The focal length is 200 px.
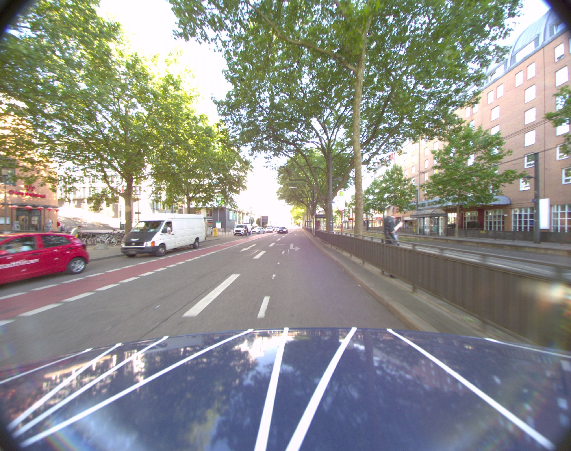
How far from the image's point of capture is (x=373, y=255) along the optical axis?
5831mm

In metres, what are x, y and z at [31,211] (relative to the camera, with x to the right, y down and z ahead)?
(-38.77, -2.41, 30.47)

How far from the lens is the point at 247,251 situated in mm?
13342

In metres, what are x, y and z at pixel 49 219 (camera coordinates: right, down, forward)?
(-34.21, -1.13, 28.92)

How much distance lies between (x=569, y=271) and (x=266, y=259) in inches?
447

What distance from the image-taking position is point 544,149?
926 inches

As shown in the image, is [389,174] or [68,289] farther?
[389,174]

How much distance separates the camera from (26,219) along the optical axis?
25.5 m

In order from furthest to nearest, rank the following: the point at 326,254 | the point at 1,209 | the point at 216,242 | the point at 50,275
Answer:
the point at 1,209 → the point at 216,242 → the point at 326,254 → the point at 50,275

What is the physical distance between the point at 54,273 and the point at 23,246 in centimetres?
108

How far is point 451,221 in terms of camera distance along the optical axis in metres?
37.6

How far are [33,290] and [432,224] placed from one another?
3168 centimetres

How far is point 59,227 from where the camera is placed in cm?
3173

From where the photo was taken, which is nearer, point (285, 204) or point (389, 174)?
point (389, 174)

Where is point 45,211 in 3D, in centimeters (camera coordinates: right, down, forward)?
(-3403, -233, 2835)

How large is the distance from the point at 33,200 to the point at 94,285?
35359 mm

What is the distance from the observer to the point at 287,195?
37958mm

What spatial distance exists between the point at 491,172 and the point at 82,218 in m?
71.6

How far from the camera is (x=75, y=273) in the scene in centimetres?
696

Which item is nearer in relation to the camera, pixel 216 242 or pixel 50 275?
pixel 50 275

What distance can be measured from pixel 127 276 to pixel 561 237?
23754mm

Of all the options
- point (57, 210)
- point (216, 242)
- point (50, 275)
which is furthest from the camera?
point (57, 210)

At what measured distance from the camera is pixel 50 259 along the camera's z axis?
619 centimetres
